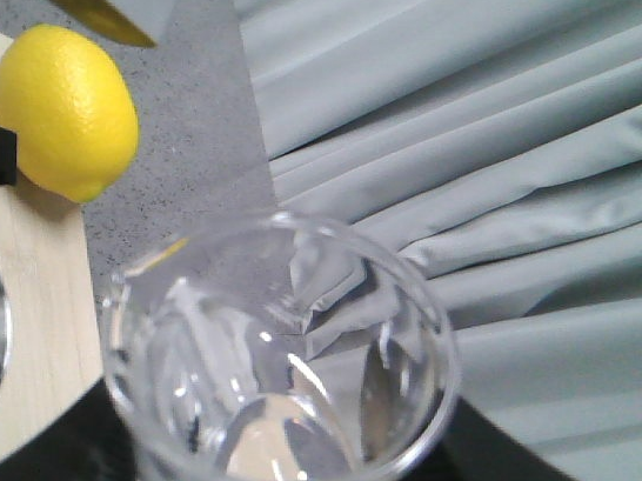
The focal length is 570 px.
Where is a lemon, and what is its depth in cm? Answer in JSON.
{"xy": [60, 93], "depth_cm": 26.2}
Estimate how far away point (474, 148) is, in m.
0.55
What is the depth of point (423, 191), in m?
0.59
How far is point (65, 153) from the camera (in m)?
0.27
